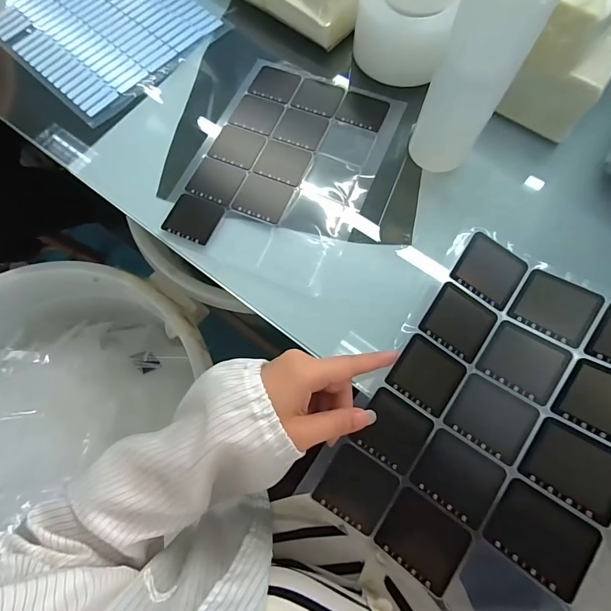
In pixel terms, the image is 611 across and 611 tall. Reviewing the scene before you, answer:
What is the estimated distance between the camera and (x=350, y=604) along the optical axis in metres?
0.289

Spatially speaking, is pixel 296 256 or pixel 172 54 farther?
pixel 172 54

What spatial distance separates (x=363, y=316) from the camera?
365mm

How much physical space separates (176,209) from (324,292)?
0.188m

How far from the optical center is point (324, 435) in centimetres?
27.0

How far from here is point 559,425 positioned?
28.2 cm

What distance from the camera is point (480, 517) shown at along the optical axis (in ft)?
0.923

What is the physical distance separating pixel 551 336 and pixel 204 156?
0.391 meters

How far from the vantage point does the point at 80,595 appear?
221 mm

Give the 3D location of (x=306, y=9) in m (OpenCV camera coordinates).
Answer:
(0.001, -0.365, 0.428)

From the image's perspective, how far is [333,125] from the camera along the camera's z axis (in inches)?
16.69

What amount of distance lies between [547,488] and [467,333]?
12.0 centimetres

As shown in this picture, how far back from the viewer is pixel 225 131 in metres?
0.422

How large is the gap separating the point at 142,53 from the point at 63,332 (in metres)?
0.525

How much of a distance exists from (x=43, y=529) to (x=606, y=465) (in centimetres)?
41.1

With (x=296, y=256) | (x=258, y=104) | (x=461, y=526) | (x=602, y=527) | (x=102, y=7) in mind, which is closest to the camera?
(x=602, y=527)

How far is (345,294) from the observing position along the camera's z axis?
0.369 meters

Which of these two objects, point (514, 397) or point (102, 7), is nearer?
point (514, 397)

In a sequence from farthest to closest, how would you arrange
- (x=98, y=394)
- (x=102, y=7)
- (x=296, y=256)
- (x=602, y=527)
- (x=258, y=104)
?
(x=98, y=394)
(x=102, y=7)
(x=258, y=104)
(x=296, y=256)
(x=602, y=527)

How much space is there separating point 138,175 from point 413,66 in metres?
0.348

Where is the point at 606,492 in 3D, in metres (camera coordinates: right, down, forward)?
(0.199, 0.122, 0.254)

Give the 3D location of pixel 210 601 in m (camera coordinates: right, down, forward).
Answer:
(-0.060, 0.184, 0.236)

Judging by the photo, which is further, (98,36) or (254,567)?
(98,36)
